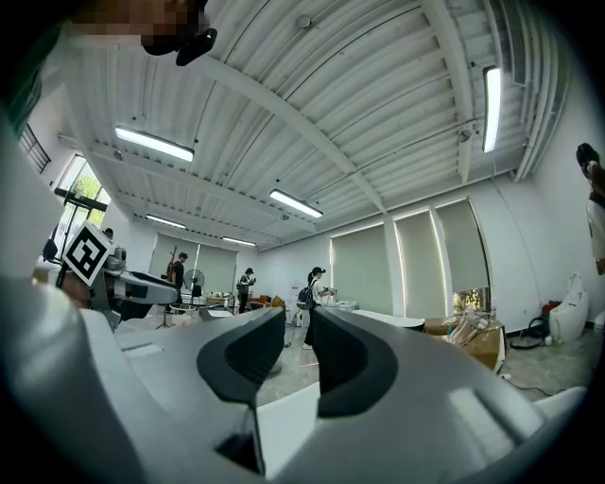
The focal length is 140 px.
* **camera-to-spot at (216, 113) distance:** 1.54 m
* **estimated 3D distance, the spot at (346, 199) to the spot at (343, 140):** 1.79 m
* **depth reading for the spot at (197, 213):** 4.36 m
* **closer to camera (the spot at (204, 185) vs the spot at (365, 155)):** the spot at (365, 155)
